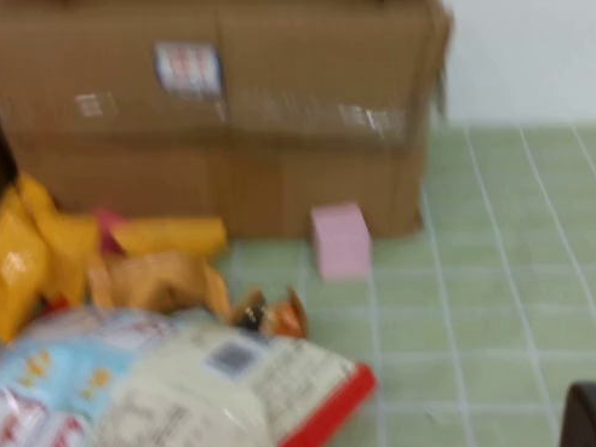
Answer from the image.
- Should the camera swing left or right to bring the red-and-white bag near column 133, row 418 toward the centre of the view? Answer in JSON.
- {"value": "left"}
- Where, right or left, would the red-and-white bag near column 133, row 418 be in a left-right mirrored copy of the picture? Answer in JSON.
- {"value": "right"}
